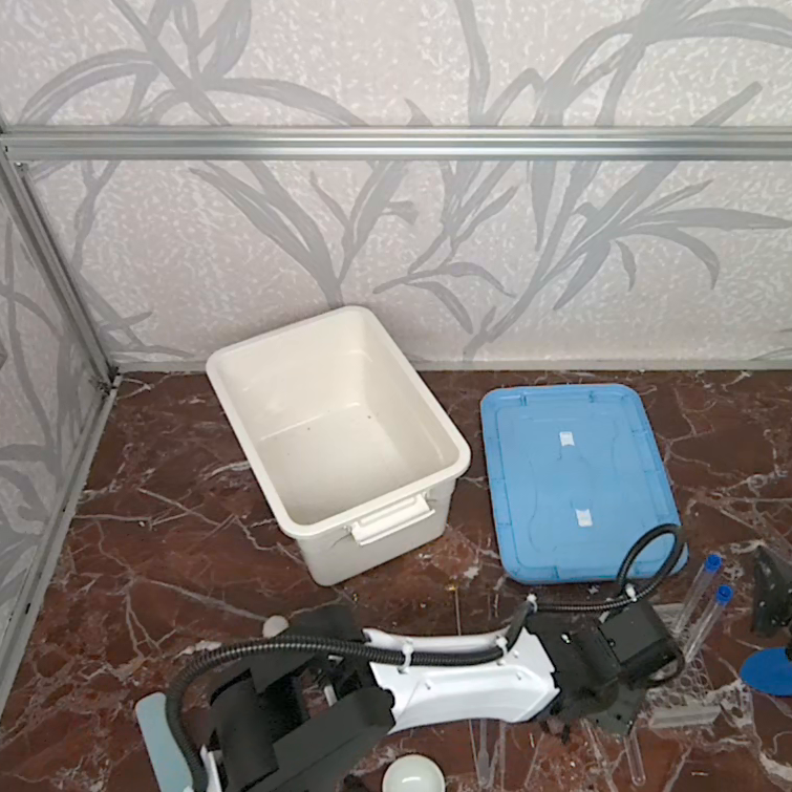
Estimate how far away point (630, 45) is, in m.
0.901
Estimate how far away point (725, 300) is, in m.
1.196
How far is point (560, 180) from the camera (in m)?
1.035
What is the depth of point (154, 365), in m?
1.263
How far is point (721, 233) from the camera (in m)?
1.099
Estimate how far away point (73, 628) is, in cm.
95.9
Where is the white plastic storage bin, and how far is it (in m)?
(361, 461), 1.118 m
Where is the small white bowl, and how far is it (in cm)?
(412, 785), 82.5 cm
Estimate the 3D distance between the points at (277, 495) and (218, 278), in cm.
43.7
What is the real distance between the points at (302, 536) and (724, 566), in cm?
55.2
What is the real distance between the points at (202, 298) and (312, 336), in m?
0.230
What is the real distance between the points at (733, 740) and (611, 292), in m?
0.647
